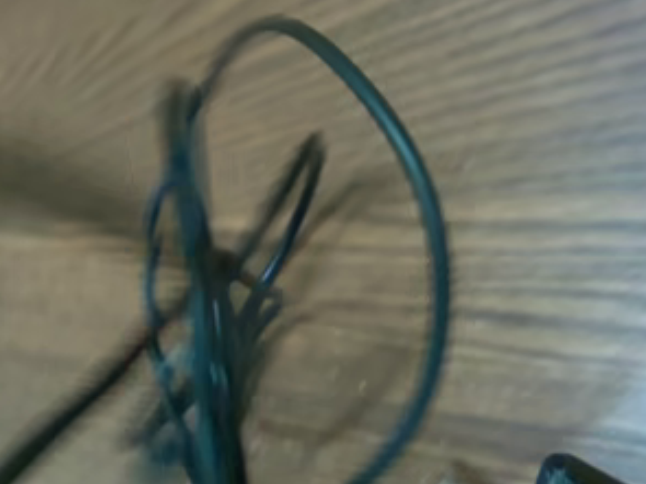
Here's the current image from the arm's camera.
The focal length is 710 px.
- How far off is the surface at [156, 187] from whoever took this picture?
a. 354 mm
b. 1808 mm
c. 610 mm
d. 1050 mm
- a
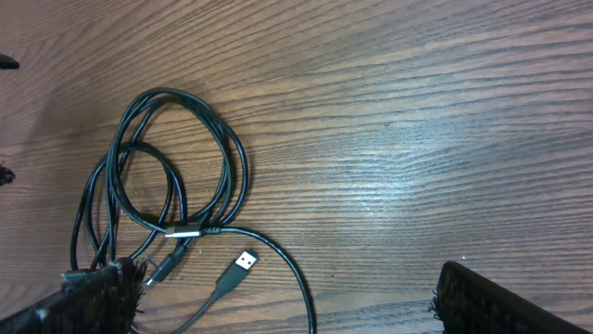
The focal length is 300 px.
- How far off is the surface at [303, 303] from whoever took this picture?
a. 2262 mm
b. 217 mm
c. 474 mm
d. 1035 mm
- b
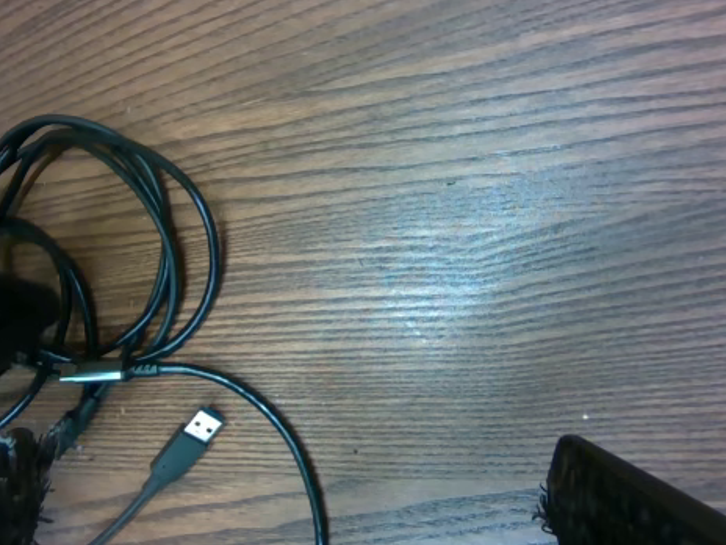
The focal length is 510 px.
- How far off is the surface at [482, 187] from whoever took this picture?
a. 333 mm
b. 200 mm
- b
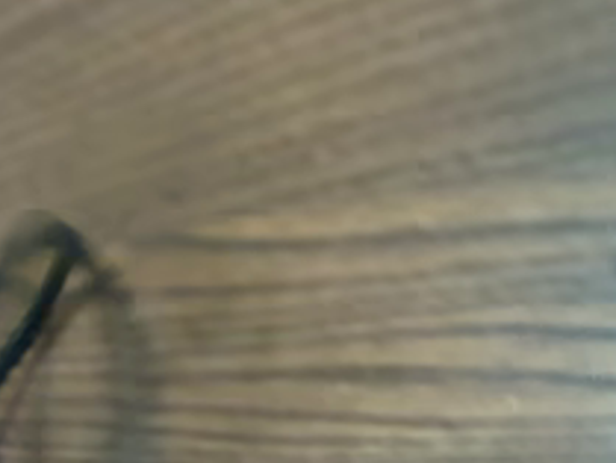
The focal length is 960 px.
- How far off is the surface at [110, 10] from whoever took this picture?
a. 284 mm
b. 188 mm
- a
